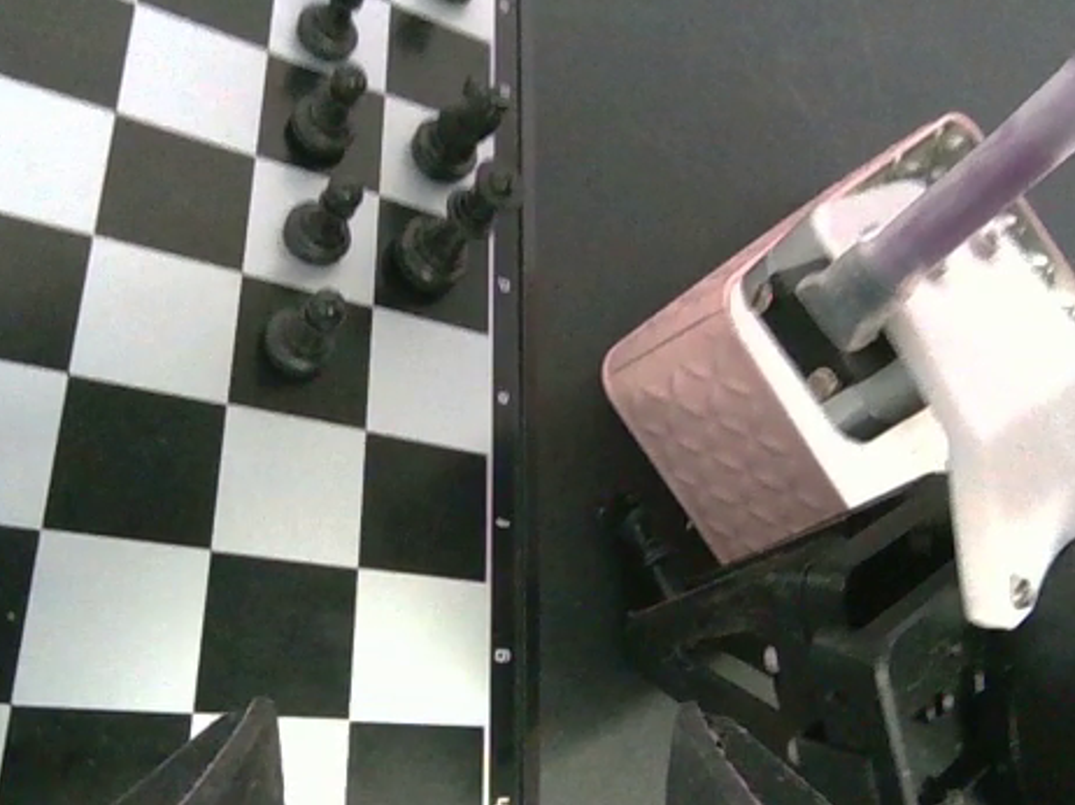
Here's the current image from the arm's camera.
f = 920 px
Before the grasp: does the black pawn at column 317, row 226 fit within a 1 inch grip aperture?
Yep
